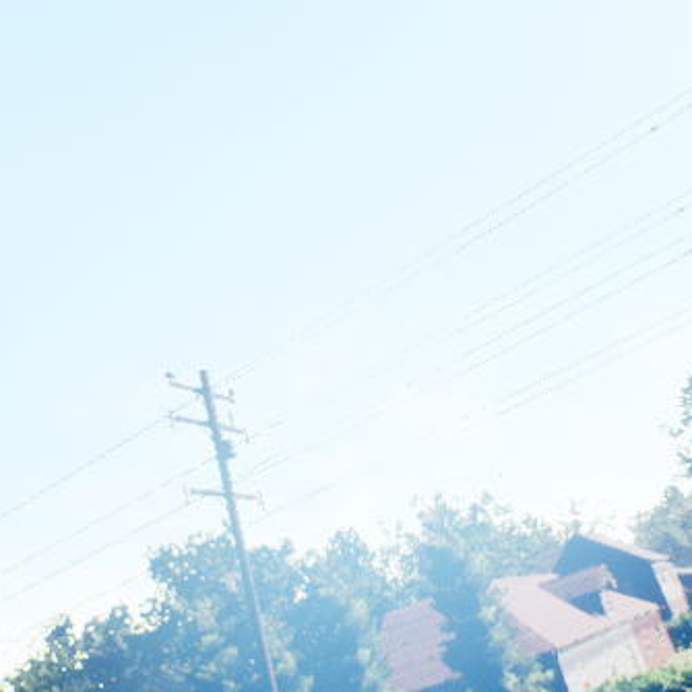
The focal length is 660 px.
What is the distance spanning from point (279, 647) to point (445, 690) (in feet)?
27.5

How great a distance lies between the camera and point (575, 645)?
90.8 ft

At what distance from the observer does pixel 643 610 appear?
4213 centimetres

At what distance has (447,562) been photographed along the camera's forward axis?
90.1ft

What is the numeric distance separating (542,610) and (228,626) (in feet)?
54.8

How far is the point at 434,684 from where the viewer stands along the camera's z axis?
95.0 ft

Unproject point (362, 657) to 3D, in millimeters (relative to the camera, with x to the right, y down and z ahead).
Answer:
(782, 14464, 28685)

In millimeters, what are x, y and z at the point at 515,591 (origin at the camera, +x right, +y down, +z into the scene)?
(9718, 14249, 35709)

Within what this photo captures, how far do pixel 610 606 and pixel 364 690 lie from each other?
18.4m

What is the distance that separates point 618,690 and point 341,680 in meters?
12.1

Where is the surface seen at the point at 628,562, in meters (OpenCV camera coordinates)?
(24.34, 18.89, 53.33)

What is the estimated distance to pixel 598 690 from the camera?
2246 centimetres

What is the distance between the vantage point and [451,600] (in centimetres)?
2597

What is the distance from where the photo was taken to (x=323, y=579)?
105 ft

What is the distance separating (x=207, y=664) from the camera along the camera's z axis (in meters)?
33.7

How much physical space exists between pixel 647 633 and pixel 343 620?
24.4 metres

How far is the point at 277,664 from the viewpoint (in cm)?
3049
